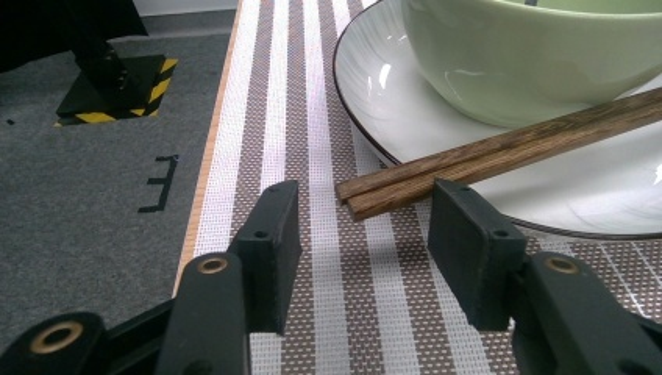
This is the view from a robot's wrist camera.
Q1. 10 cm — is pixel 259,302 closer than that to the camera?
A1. yes

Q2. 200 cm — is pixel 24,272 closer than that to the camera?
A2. yes

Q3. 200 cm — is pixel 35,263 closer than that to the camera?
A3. yes

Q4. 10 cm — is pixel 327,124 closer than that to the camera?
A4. no

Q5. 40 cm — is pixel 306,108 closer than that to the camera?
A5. yes

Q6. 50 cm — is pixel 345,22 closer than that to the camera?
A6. yes

